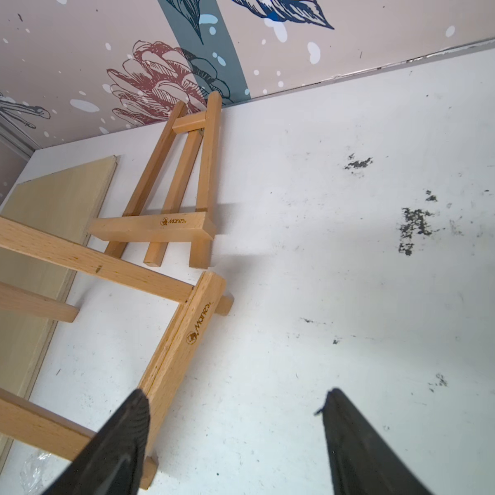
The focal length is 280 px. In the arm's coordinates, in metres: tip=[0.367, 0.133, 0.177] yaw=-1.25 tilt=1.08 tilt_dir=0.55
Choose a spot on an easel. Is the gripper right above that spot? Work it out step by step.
Easel: pixel (8, 411)
Where the gripper would land: (318, 423)
Error right in the image ≈ -0.181 m
Error up in the image ≈ 0.003 m
Image right, in the arm's axes = (cos(yaw), sin(yaw)) = (cos(-1.25), sin(-1.25)) = (0.315, -0.949)
Image up, in the arm's axes = (-sin(yaw), cos(yaw)) = (0.949, 0.315)
Move = error right × image right + error up × image up = -0.181 × (0.315, -0.949) + 0.003 × (0.949, 0.315) = (-0.054, 0.173) m
New position = tip + move = (0.367, 0.133) + (-0.054, 0.173) = (0.313, 0.306) m
Distance to move = √((-0.054)² + 0.173²) = 0.181 m
Lined up (within 0.02 m)? 0.181 ≥ 0.02, so no
